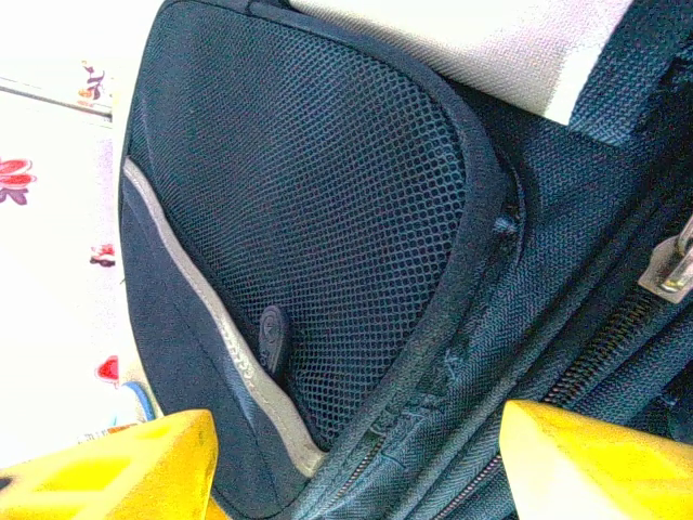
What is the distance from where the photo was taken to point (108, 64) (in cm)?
59.1

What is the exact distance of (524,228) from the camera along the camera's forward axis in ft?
0.320

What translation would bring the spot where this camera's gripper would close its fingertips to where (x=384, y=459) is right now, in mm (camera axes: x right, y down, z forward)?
(8, 20, 26)

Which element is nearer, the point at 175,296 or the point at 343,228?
the point at 343,228

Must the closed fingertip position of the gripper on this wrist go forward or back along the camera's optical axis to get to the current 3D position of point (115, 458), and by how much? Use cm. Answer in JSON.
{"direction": "back", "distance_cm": 2.2}

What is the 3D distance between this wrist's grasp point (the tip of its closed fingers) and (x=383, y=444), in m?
0.026

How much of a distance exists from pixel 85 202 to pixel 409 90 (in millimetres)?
701

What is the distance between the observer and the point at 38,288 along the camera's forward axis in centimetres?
58.8

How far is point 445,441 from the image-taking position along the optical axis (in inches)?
4.60

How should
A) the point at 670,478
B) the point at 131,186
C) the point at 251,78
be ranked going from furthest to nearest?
1. the point at 131,186
2. the point at 251,78
3. the point at 670,478

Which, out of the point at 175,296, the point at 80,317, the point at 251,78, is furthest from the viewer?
the point at 80,317

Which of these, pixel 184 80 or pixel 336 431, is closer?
pixel 336 431

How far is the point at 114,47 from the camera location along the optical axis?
561 mm

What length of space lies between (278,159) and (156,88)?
0.126 m

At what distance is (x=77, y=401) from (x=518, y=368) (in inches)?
26.29

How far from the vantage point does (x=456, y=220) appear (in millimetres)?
92

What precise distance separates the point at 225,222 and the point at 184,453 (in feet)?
0.334

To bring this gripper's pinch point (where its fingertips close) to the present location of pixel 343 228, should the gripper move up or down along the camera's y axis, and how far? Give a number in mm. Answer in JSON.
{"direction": "up", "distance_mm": 45}

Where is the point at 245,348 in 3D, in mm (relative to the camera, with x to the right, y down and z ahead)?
(-35, 29, 140)

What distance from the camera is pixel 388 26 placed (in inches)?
4.40

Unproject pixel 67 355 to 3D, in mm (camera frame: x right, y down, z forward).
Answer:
(-401, 135, 594)

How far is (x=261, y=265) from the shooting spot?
0.145 m

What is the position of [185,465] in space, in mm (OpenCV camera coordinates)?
(-31, 38, 78)

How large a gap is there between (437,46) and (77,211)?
698 millimetres

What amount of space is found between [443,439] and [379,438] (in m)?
0.019

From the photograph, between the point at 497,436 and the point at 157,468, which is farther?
the point at 497,436

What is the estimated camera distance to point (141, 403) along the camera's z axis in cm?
48.7
